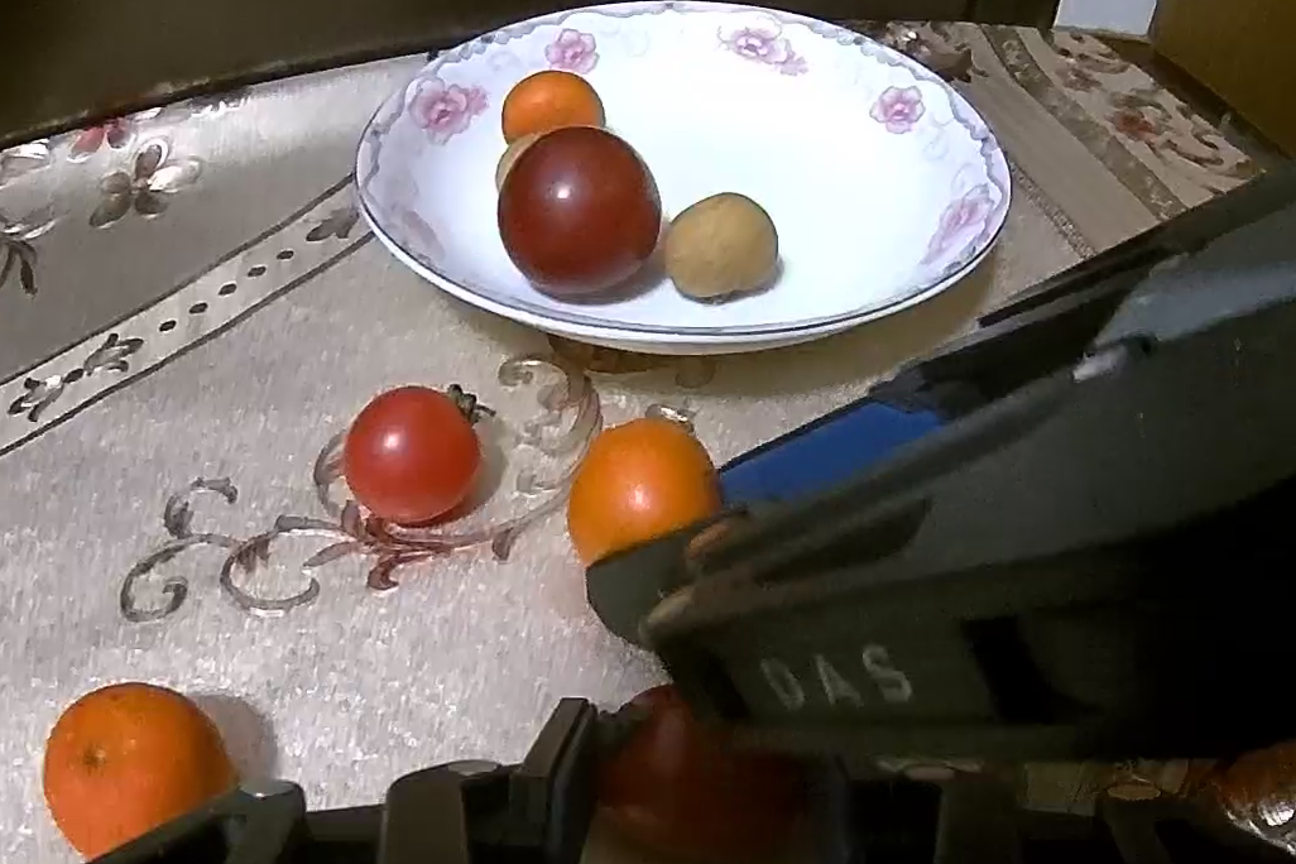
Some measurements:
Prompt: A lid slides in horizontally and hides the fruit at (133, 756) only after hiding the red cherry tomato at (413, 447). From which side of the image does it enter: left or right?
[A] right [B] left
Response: [A] right

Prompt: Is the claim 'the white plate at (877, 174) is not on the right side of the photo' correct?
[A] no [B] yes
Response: [A] no

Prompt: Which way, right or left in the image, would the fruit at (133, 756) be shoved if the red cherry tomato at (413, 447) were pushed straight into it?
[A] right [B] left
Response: [B] left

